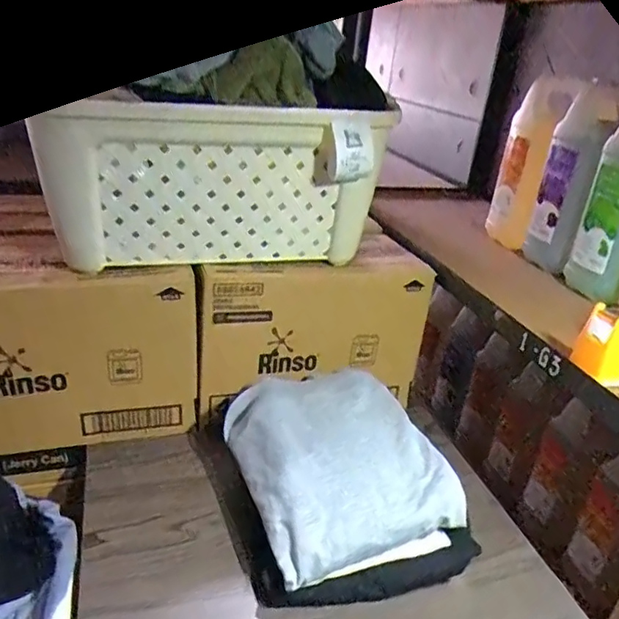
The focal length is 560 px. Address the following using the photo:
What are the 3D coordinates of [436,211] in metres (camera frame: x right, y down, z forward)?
(0.346, -0.266, 1.524)

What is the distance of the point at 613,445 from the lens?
36.46 inches

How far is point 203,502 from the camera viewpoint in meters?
0.809

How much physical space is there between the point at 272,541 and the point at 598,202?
2.357 ft

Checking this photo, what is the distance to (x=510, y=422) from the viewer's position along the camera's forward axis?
113.8 cm

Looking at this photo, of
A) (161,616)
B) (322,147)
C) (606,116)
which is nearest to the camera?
(161,616)

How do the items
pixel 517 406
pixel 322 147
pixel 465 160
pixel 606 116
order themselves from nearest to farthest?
pixel 322 147
pixel 606 116
pixel 517 406
pixel 465 160

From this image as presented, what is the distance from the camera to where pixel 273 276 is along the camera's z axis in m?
0.891

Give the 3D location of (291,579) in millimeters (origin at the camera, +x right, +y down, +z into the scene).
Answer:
(-21, 311, 645)

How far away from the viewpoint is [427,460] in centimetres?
74.0

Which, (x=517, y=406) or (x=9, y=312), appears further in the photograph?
(x=517, y=406)

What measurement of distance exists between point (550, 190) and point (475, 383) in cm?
44.2

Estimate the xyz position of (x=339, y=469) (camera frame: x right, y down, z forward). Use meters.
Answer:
(0.040, 0.208, 0.733)

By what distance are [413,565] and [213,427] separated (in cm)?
40.4

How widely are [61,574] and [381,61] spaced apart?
2.040 meters

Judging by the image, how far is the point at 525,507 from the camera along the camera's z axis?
110.2 cm

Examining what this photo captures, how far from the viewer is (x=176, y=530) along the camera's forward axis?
76.2 cm

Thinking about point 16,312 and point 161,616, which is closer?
point 161,616

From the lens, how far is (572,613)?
2.300 feet

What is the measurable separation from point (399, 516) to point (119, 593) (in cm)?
34.6

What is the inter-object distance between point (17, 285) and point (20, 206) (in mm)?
271

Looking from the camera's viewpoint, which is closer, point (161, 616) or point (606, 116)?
point (161, 616)

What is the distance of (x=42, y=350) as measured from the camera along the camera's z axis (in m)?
0.903
